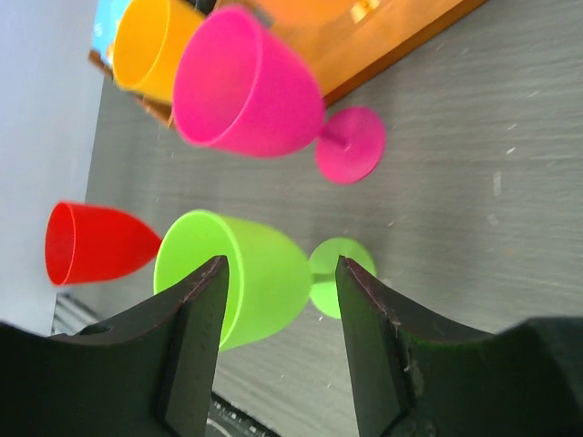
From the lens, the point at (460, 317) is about 27 centimetres away.
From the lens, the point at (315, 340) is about 34 centimetres away.
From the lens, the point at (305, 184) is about 37 centimetres away.
